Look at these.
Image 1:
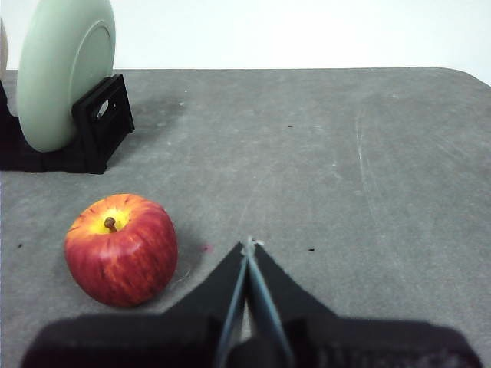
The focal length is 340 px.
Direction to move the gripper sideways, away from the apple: right.
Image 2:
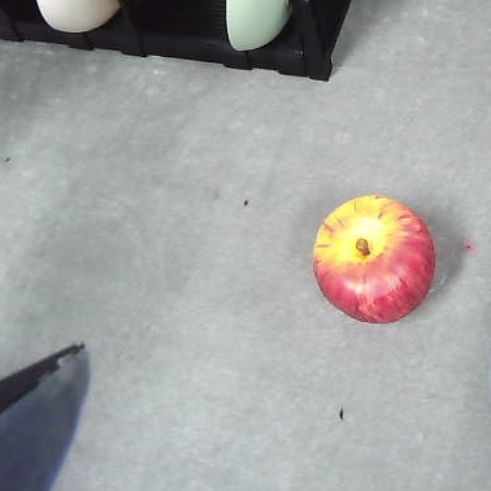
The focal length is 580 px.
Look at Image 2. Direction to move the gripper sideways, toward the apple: right.
